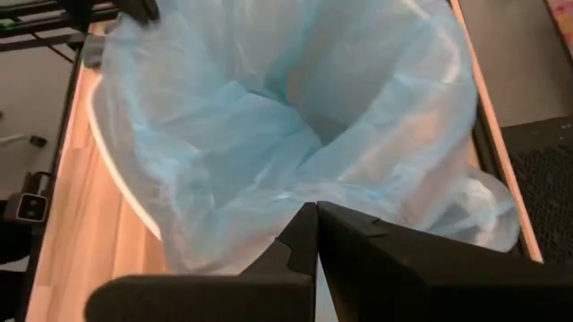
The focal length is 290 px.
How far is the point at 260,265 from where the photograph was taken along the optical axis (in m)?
0.063

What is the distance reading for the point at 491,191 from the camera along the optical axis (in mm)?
316

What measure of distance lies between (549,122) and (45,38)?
1.204m

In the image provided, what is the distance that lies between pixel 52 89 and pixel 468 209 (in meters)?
2.159

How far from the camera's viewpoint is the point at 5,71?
1.802 meters

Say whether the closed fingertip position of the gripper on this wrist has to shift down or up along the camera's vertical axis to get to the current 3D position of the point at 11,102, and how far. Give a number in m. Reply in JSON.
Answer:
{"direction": "up", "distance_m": 0.380}

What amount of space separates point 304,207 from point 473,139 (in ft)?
1.490

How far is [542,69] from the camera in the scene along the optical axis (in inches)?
51.97

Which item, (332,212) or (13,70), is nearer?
(332,212)

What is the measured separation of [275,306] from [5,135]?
7.393 ft

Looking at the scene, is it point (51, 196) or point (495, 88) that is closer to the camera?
point (51, 196)

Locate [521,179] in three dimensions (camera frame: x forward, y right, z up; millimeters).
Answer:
(649, 530, -36)

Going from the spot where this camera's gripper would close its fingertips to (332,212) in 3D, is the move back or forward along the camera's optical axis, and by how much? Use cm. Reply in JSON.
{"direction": "back", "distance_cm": 2.1}

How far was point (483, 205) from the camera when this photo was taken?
312mm

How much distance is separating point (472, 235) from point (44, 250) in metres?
0.648

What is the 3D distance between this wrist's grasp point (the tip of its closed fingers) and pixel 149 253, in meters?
0.441

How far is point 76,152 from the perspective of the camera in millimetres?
544

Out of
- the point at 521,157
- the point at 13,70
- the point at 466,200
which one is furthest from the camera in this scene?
the point at 13,70

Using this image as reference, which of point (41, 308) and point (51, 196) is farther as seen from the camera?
point (51, 196)

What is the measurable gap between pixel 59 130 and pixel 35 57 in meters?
1.785

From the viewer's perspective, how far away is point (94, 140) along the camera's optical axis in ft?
1.797

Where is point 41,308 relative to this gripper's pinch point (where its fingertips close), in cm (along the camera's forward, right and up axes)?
(34.9, -40.2, -21.2)

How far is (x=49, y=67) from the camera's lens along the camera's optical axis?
5.768 ft

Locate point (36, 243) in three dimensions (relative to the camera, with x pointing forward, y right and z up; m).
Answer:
(0.494, -0.432, -0.139)

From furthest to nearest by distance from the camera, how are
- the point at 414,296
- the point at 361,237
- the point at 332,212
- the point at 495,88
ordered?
the point at 495,88 → the point at 332,212 → the point at 361,237 → the point at 414,296

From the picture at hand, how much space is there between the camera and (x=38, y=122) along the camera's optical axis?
162.6 centimetres

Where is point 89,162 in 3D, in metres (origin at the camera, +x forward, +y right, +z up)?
(0.533, -0.366, 0.002)
